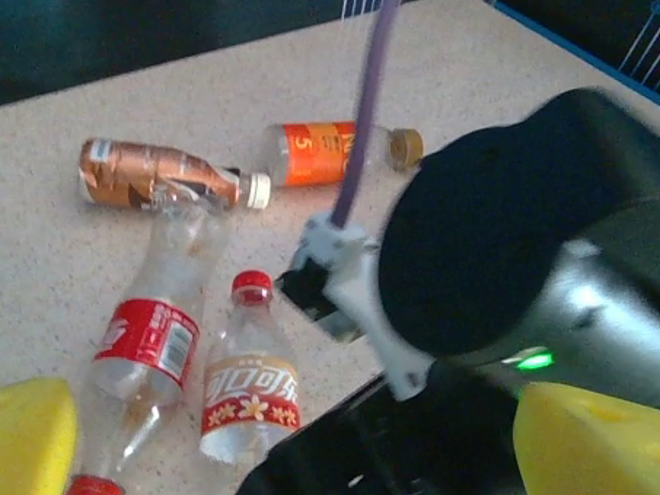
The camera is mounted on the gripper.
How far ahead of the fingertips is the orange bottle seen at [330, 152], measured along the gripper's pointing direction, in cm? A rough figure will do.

42 cm

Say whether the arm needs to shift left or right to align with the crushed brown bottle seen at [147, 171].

left

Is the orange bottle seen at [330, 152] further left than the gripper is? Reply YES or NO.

NO

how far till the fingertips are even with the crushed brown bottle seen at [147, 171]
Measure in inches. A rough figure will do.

15 in

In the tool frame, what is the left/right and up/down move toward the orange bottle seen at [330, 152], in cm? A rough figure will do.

3 cm to the right / 12 cm down

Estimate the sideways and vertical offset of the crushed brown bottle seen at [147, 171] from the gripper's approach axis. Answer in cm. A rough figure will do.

12 cm to the left / 12 cm down

